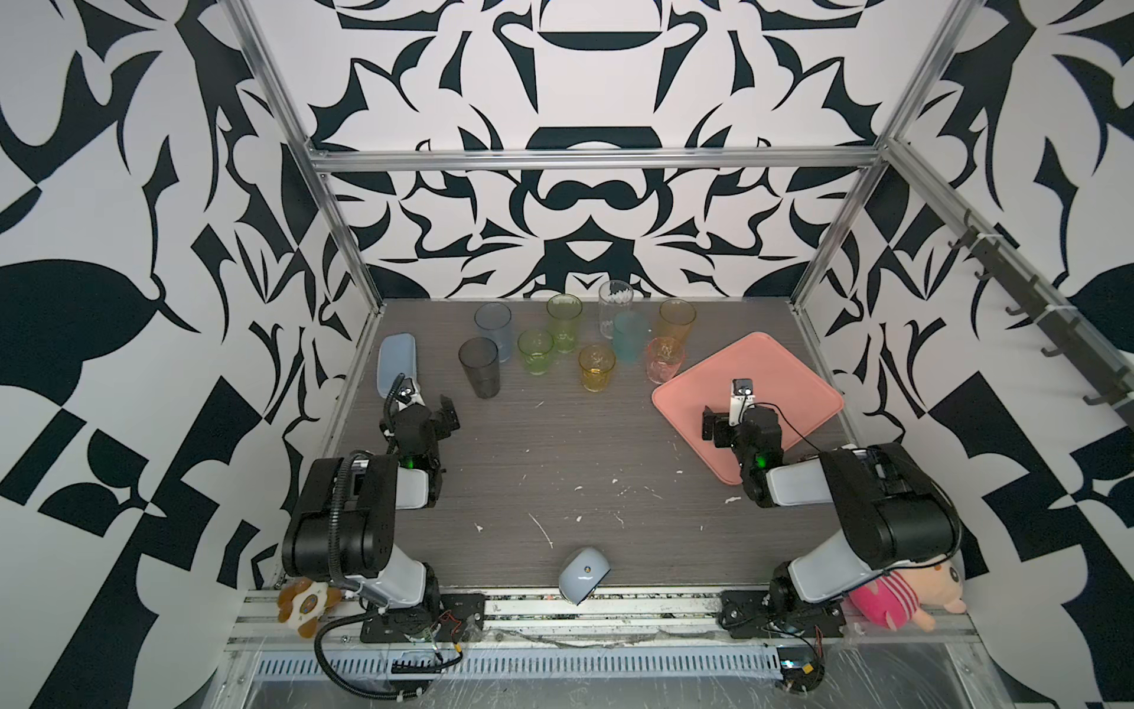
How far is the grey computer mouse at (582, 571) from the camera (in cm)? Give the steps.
Endpoints: (561, 592), (604, 550)
Actual size ≈ 9.5 cm
Size in pixels = sqrt((604 - 561)^2 + (592 - 550)^2) = 60 px
Focal length ≈ 450 px
Depth = focal length * actual size / size in pixels = 450 * 9.5 / 60 = 71.2 cm
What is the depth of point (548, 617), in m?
0.766
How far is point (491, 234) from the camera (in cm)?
111.9
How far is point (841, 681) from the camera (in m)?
0.701
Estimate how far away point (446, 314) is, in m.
1.259
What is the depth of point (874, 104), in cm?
89.6
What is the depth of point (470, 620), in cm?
74.6
